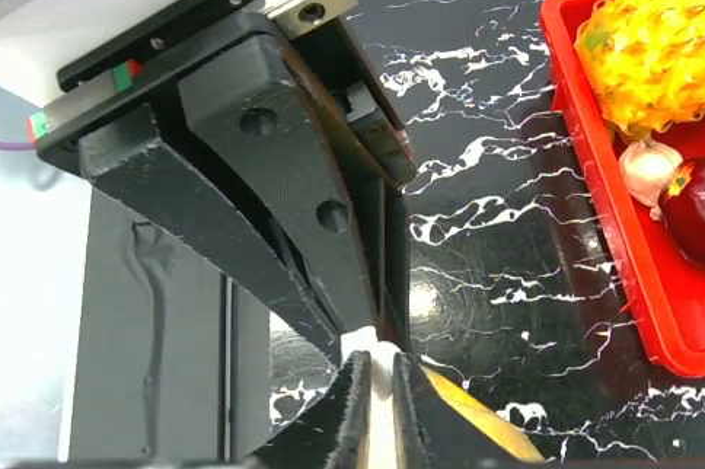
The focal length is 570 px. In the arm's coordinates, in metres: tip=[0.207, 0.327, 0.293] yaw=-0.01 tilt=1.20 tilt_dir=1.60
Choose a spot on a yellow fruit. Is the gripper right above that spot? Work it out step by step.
Yellow fruit: pixel (667, 48)
Spot straight below the gripper: (385, 371)
Gap right in the picture ≈ 0.162 m
Gap up in the picture ≈ 0.222 m
Picture right, in the arm's axes = (cos(yaw), sin(yaw)) = (cos(-0.01), sin(-0.01)) = (1.000, -0.010)
Picture up, in the arm's axes = (-sin(yaw), cos(yaw)) = (0.010, 1.000)
Move = gap right * picture right + gap up * picture up = 0.162 * (1.000, -0.010) + 0.222 * (0.010, 1.000) = (0.164, 0.220) m
Target = tip + move = (0.207, 0.327) + (0.164, 0.220) = (0.371, 0.547) m
Length of the move = sqrt(0.164^2 + 0.220^2) = 0.274 m
Lined up (within 0.02 m)? 0.274 >= 0.02, so no
